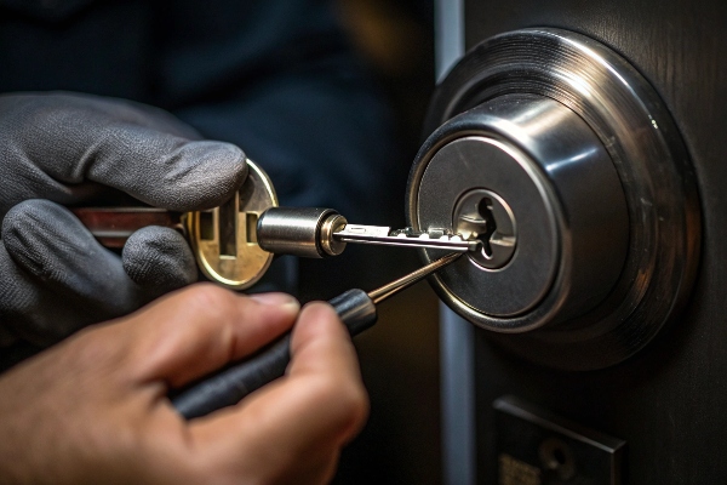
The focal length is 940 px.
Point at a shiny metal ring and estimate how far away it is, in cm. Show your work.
Location: (633, 161)
Edges: (533, 28), (650, 338)
Size in pixels = sqrt((650 - 533)**2 + (338 - 28)**2) = 331 px
Actual size ~ 6.9 cm
Depth = focal length * actual size / size in pixels = 940 * 6.9 / 331 = 19.6 cm
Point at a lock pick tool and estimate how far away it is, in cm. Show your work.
Location: (280, 349)
Edges: (181, 412), (459, 252)
Size in pixels = sqrt((459 - 181)**2 + (412 - 252)**2) = 321 px
Actual size ~ 5.8 cm
Depth = focal length * actual size / size in pixels = 940 * 5.8 / 321 = 17.0 cm
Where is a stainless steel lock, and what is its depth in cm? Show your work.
Location: (557, 198)
Edges: (504, 35), (613, 363)
Size in pixels = sqrt((613 - 504)**2 + (363 - 35)**2) = 346 px
Actual size ~ 7.0 cm
Depth = focal length * actual size / size in pixels = 940 * 7.0 / 346 = 19.0 cm
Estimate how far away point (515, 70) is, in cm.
20.6
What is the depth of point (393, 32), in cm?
27.4
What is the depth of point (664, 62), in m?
0.191
